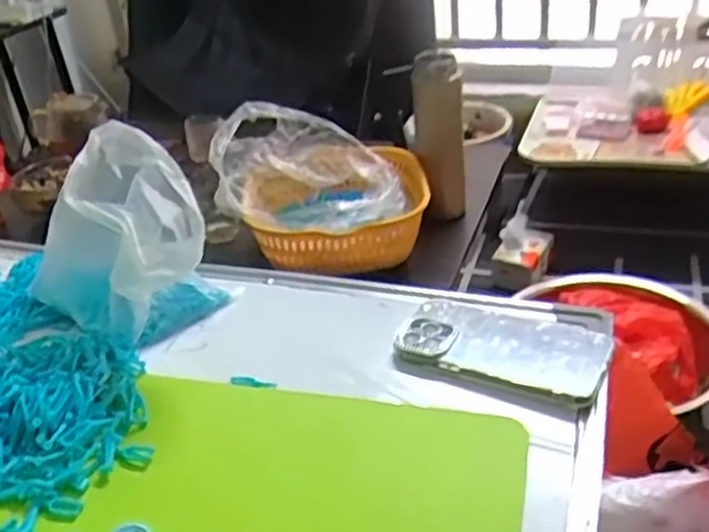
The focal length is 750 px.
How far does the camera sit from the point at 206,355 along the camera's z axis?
0.626 m

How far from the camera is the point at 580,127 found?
60.38 inches

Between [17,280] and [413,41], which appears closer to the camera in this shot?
[17,280]

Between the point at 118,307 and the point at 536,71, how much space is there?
1.559 metres

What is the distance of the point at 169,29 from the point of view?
1.963m

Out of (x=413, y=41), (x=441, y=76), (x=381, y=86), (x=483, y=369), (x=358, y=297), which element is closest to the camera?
(x=483, y=369)

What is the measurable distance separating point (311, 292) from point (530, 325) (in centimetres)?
20.3

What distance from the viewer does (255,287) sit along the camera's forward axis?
2.297 feet

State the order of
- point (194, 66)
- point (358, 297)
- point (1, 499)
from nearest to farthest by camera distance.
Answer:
point (1, 499) < point (358, 297) < point (194, 66)

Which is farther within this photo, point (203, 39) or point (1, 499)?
point (203, 39)

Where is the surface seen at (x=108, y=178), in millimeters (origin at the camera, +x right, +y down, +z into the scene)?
(-205, -73, 636)

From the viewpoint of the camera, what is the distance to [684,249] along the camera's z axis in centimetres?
154.4

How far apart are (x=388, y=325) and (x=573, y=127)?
3.476 ft

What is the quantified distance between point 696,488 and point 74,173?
22.47 inches

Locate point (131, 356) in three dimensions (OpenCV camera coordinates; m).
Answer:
(-0.178, 0.072, 0.607)

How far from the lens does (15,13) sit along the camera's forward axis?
1.552 metres

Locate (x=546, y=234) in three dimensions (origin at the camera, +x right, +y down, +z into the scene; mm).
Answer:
(385, -62, 1503)

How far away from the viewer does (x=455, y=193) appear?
3.167ft

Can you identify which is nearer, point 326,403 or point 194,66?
point 326,403

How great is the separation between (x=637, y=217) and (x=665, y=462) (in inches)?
35.72

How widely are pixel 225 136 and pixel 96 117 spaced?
331 mm

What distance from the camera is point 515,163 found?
1665 millimetres

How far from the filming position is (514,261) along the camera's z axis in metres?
1.468
